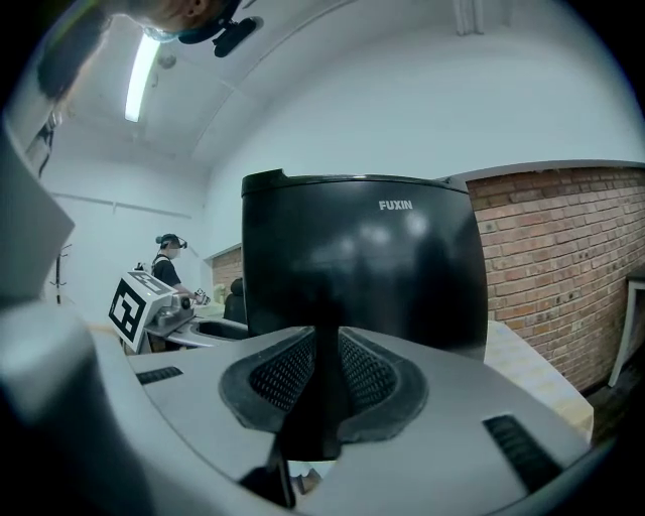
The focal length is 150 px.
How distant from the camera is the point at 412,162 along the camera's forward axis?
1.977 feet

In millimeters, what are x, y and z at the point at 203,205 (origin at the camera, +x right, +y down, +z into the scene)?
(-2108, -842, 2175)

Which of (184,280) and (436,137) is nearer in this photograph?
(436,137)

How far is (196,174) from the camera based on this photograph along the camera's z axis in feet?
6.752

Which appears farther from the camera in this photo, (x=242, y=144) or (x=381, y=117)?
(x=242, y=144)

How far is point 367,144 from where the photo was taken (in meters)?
0.726

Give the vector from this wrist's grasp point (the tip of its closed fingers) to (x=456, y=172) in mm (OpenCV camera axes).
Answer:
(588, -409, 392)

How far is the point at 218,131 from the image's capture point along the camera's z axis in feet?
5.177

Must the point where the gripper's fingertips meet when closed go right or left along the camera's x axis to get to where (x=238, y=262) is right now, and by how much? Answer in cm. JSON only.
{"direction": "left", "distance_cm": 98.2}

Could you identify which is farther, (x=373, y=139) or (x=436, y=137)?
(x=373, y=139)

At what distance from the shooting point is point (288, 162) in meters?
1.055

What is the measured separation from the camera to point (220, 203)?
1.764 m

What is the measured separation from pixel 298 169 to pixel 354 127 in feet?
1.522

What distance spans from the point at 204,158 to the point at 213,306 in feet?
8.188

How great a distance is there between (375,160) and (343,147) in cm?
24.0

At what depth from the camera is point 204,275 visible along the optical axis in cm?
204.8

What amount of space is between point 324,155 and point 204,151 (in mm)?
2469

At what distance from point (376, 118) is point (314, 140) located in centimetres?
44.0

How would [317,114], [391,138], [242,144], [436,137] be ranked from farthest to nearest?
1. [242,144]
2. [317,114]
3. [391,138]
4. [436,137]

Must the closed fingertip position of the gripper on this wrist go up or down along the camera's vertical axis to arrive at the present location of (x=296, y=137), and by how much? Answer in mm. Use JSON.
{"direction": "up", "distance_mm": 976}

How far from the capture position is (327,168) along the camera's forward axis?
0.863m

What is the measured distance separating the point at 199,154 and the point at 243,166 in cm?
144.9

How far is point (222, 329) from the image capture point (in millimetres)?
182

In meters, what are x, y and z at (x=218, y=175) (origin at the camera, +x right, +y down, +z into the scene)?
(-1.666, -1.221, 1.957)

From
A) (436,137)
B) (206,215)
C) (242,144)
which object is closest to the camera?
(436,137)

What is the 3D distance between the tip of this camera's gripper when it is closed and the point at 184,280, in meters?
2.734

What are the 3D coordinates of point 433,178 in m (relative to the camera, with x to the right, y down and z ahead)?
(0.489, -0.333, 0.553)
